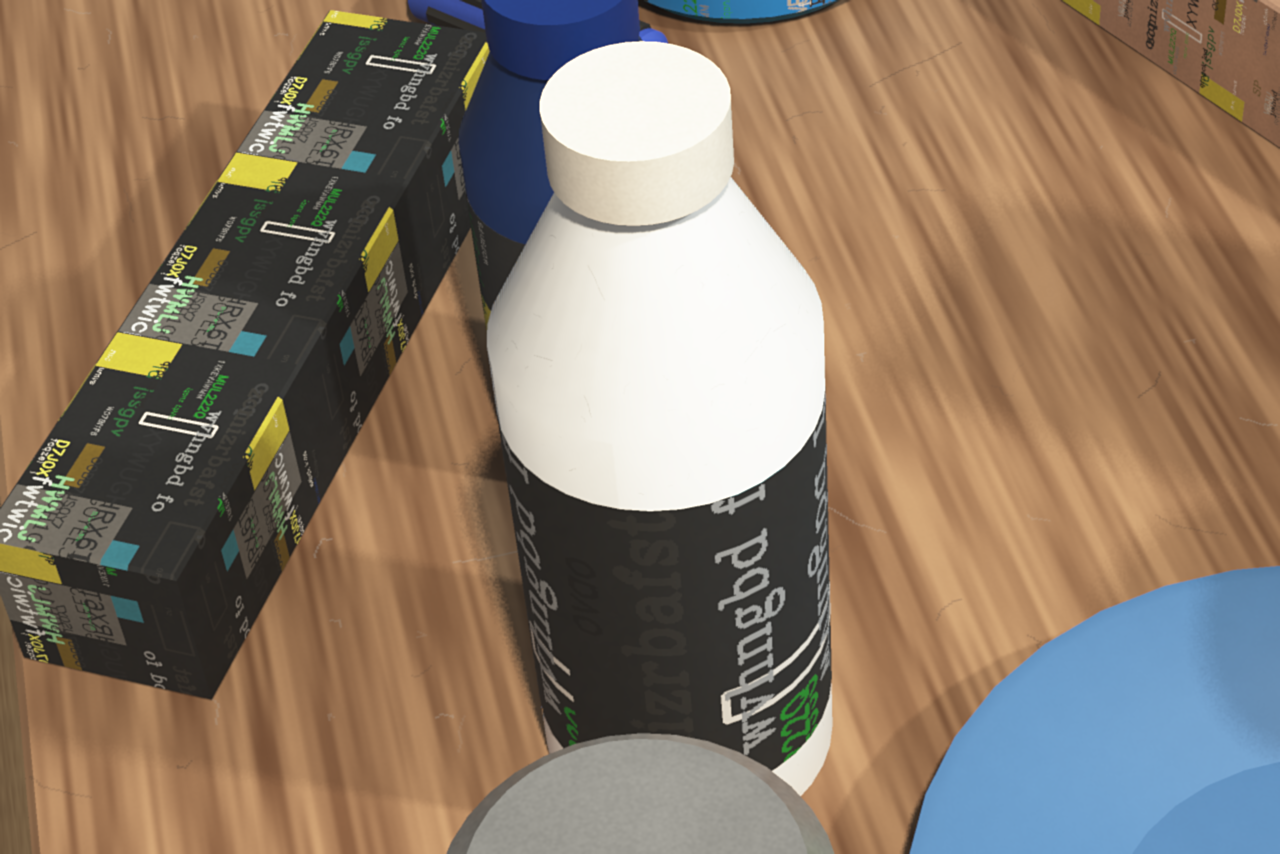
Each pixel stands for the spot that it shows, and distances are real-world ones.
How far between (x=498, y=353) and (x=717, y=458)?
4.1 cm

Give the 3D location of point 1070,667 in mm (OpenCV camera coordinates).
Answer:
(83, 46, 496)

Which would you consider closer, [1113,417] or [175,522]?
[175,522]

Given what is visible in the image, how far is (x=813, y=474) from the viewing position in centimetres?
44.5

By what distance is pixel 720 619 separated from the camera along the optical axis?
449 millimetres

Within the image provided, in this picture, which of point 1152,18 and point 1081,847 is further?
point 1152,18

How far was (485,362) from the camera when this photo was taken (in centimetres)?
59.3

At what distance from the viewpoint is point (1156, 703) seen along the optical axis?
1.627 ft

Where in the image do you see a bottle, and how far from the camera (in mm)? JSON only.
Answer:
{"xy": [665, 427], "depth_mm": 416}

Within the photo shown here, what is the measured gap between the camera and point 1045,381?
0.58 meters

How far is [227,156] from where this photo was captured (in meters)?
0.65

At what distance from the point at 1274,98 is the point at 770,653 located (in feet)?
0.77

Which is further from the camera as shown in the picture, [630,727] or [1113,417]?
[1113,417]

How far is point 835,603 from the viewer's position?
0.54 meters

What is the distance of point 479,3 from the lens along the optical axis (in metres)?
0.66

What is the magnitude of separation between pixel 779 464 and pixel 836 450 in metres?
0.14

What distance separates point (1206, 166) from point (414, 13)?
20.9cm

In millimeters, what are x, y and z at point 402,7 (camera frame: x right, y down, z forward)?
(-64, -113, 692)
